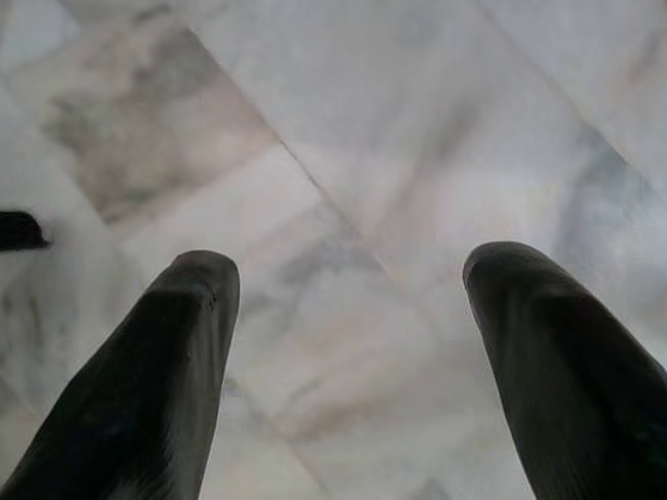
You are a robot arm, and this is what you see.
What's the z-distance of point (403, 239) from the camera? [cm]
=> 67.1 centimeters
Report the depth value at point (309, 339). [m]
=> 0.698 meters
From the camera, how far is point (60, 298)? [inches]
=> 32.5 inches
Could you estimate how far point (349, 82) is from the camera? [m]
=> 0.689 meters
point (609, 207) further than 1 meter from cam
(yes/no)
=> no
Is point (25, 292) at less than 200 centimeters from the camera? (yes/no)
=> yes
